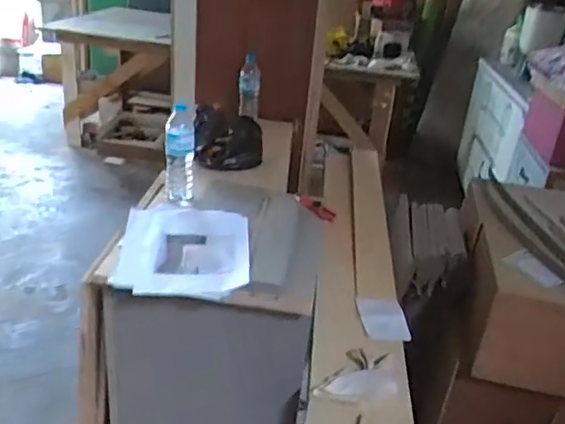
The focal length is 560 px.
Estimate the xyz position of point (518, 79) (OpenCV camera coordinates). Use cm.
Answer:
(112.7, -63.6, 269.6)

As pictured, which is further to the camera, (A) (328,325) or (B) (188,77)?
(B) (188,77)

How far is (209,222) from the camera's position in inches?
47.58

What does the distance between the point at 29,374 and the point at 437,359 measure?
1.30 m

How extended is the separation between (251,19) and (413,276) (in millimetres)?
986

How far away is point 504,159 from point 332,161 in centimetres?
95.2

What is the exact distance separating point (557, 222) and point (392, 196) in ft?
1.59

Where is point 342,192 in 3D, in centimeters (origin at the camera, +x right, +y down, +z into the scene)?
(20.4, -6.6, 191.9)

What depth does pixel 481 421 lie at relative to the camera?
5.118 feet

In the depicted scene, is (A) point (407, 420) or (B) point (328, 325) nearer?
(A) point (407, 420)

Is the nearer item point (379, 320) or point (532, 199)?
point (379, 320)

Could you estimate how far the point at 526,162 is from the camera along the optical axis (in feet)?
7.42

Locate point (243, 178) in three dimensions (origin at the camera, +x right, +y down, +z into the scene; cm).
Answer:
(-13.7, -11.7, 196.5)

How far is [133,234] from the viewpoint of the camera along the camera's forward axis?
1137 millimetres

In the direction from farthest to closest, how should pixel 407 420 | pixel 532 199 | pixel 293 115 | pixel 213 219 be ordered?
1. pixel 293 115
2. pixel 532 199
3. pixel 213 219
4. pixel 407 420

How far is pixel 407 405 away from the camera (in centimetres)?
109.9

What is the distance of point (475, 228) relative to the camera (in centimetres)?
164.9

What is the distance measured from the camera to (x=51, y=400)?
5.763 feet

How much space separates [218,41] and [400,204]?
837 millimetres

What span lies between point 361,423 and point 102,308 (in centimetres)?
55.4

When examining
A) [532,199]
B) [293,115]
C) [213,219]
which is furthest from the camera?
[293,115]

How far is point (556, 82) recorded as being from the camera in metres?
2.00

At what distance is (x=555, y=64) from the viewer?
6.569ft
